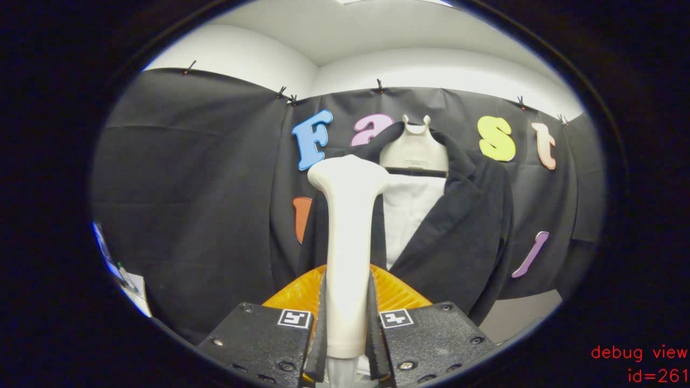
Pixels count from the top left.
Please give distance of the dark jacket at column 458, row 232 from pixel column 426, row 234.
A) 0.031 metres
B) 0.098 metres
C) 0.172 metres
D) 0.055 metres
D
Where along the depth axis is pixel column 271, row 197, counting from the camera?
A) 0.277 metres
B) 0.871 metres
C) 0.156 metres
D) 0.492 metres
B
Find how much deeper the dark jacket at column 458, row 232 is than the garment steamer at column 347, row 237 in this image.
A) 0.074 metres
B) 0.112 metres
B
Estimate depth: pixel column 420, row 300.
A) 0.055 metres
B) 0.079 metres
B
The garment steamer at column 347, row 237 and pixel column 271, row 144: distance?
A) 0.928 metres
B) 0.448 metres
A
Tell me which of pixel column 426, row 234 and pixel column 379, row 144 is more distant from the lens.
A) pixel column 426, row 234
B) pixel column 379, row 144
B
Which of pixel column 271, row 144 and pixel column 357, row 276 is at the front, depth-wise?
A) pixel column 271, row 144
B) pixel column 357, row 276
B
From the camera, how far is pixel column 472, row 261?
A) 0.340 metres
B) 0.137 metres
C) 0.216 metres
C
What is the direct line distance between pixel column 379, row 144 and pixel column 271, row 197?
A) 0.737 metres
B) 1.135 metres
A
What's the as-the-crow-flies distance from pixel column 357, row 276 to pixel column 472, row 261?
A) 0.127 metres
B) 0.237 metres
B
